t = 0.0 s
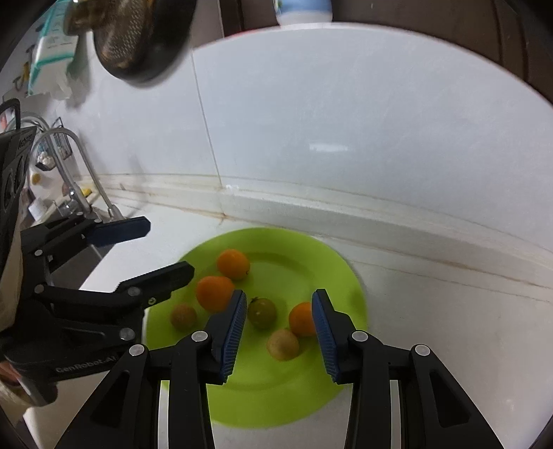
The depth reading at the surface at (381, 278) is 8.5 in.
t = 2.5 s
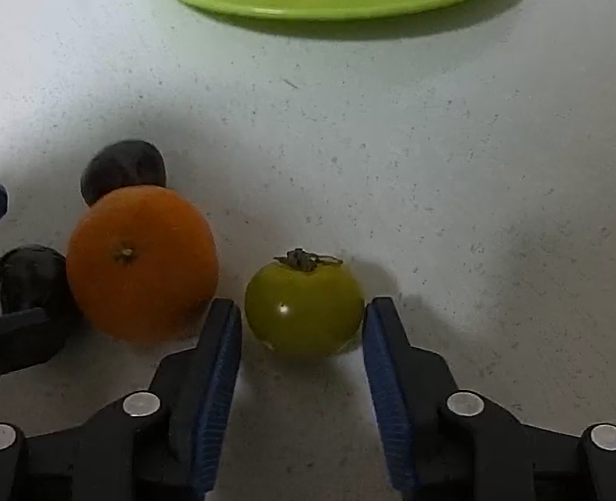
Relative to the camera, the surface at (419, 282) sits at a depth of 5.4 in.
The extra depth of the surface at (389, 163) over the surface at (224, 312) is 1.8 in.
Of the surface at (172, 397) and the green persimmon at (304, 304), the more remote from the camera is the green persimmon at (304, 304).
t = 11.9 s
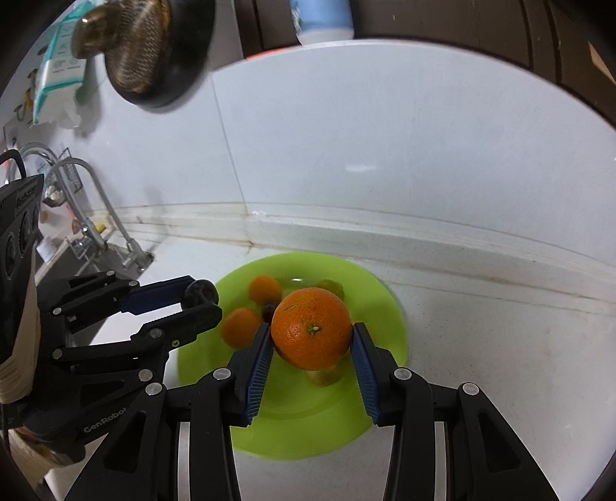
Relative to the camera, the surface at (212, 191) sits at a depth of 12.3 in.
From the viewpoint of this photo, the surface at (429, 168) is 7.7 in away.
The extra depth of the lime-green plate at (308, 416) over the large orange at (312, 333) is 2.3 in.
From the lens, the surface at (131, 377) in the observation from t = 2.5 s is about 5.1 in away.
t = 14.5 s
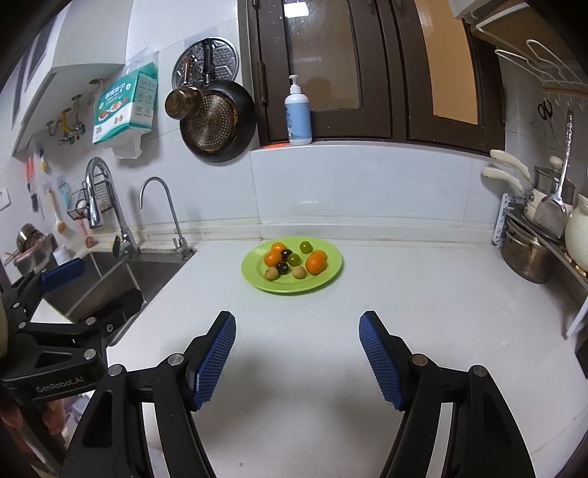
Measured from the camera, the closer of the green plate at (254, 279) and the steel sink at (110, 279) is the green plate.
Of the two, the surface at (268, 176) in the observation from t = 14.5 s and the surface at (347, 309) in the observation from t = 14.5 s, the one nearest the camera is the surface at (347, 309) in the observation from t = 14.5 s.
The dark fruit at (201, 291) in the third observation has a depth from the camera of 5.7 in.
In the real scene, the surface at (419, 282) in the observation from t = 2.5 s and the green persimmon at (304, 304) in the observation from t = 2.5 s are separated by 1.6 in, point to point.
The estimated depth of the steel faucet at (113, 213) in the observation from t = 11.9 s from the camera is 11.1 in.
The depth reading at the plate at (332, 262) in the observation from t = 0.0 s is 8.5 in.
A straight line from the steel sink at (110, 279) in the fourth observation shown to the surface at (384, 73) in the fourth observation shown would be 39.2 in long.
